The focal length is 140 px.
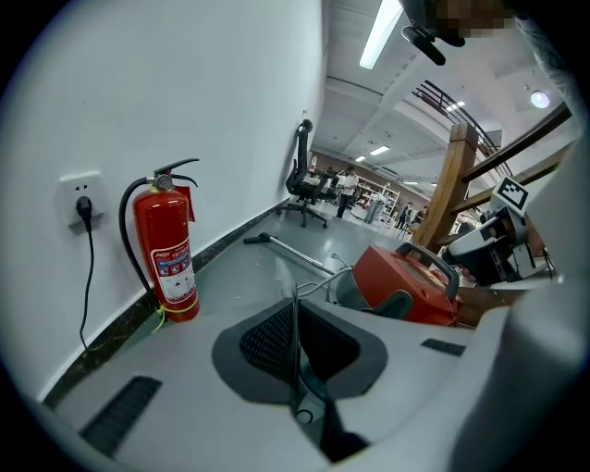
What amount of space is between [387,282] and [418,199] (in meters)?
6.667

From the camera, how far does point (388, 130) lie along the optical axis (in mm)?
2626

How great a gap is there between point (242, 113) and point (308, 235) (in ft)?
3.605

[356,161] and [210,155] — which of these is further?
[356,161]

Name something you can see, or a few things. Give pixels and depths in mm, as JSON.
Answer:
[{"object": "red vacuum cleaner", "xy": [406, 282], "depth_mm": 140}, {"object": "red fire extinguisher", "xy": [166, 254], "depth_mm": 244}]

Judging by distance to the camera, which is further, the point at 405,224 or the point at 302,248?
the point at 405,224

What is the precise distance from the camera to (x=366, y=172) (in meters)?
4.858

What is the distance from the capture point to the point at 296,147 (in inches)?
63.91

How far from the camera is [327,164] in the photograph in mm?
4964

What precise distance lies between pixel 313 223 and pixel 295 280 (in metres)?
1.125

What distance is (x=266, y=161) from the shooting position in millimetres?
941

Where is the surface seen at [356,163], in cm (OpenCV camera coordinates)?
(239.2, -281.8, 478.9)

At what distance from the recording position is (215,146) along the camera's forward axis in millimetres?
424

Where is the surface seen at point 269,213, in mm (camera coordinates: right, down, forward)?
(-278, -248, 1493)

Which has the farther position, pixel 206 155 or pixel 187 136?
pixel 206 155

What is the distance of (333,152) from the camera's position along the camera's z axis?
15.751 ft

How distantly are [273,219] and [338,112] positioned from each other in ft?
11.521

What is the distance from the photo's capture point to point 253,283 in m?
0.619
